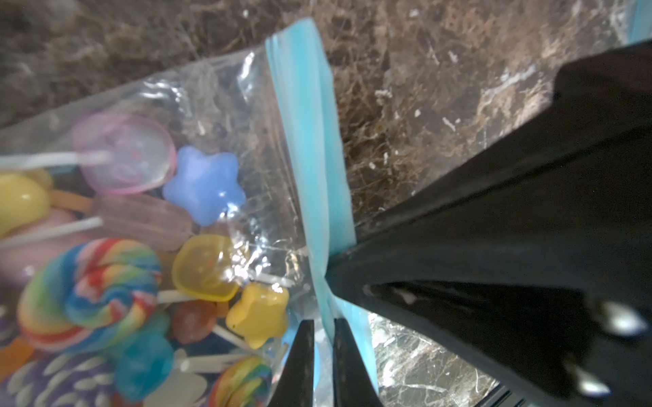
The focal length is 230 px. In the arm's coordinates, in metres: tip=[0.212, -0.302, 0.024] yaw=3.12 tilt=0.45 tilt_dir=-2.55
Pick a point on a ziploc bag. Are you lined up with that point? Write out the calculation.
Ziploc bag: pixel (150, 311)
Going straight down, the gripper lands at: (319, 325)
Offset right in the image ≈ -0.056 m
Offset up in the image ≈ 0.026 m
Image right, in the arm's axes = (cos(yaw), sin(yaw)) = (cos(3.12), sin(3.12)) = (-1.000, 0.022)
Image up, in the arm's axes = (-sin(yaw), cos(yaw)) = (-0.022, -1.000)
Move = offset right × image right + offset up × image up = -0.056 × (-1.000, 0.022) + 0.026 × (-0.022, -1.000) = (0.055, -0.027) m
Target = tip + move = (0.212, -0.302) + (0.055, -0.027) = (0.267, -0.329) m
Distance to move = √(0.055² + (-0.027)²) = 0.061 m
Lined up (within 0.02 m)? 0.061 ≥ 0.02, so no
